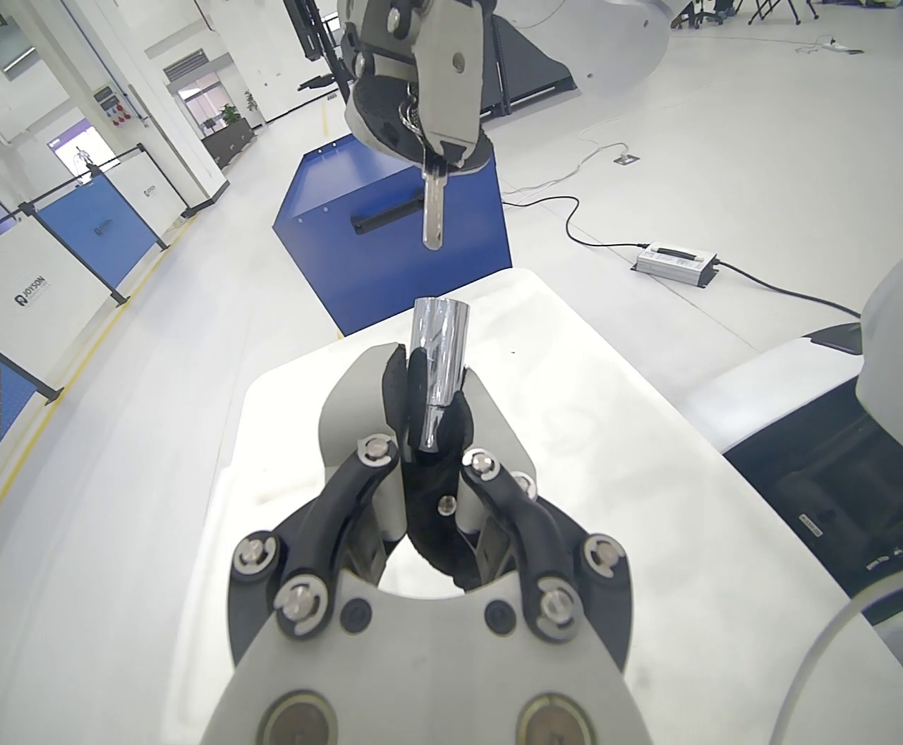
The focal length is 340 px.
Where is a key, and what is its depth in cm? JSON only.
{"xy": [434, 164], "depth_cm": 12.7}
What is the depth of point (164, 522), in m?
1.293
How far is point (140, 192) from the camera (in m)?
4.226
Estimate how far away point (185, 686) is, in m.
0.295
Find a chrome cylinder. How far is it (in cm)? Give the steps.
Pixel: (440, 322)
Opposite edges: (429, 452), (442, 298)
Apparent size = √((442 - 429)² + (452 - 298)²) = 155 px
Physical size ≈ 5.1 cm
Distance from the camera = focal length · physical size / apparent size = 340 · 5.1 / 155 = 11.2 cm
